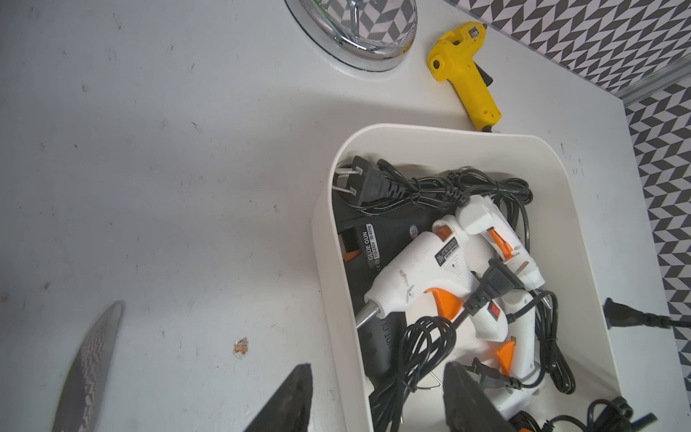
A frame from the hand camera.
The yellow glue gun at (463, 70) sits 30 cm from the camera.
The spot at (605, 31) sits 44 cm from the camera.
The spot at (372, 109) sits 26 cm from the camera.
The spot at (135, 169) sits 16 cm from the camera.
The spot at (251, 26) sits 21 cm from the camera.
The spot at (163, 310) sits 15 cm from the camera.
